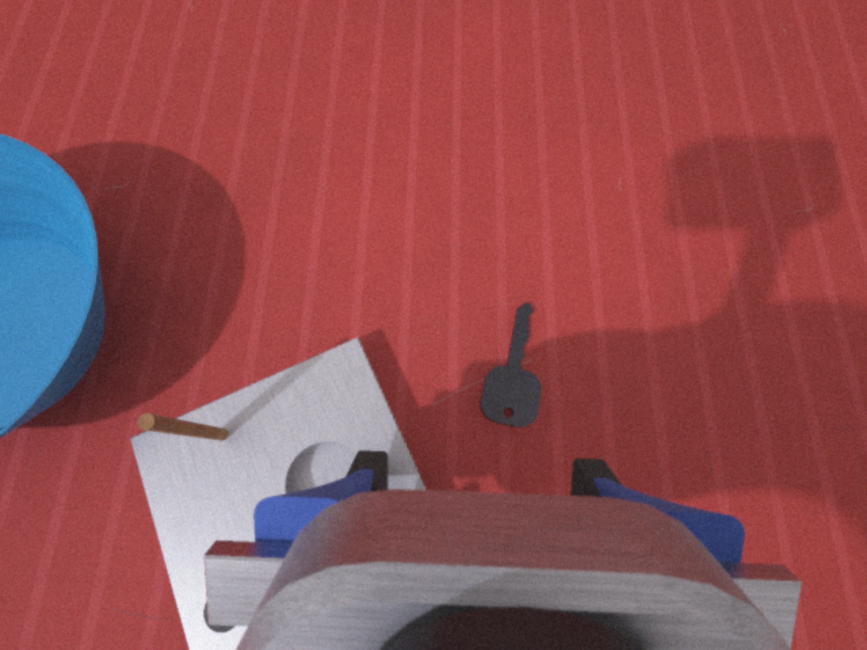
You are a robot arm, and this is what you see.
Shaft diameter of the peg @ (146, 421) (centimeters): 0.4
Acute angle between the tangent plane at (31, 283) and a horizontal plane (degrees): 0
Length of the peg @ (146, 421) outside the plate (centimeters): 4.7
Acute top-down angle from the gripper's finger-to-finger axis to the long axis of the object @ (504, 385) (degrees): 79
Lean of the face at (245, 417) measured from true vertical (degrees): 90
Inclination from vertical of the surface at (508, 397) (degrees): 90
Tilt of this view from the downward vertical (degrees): 17
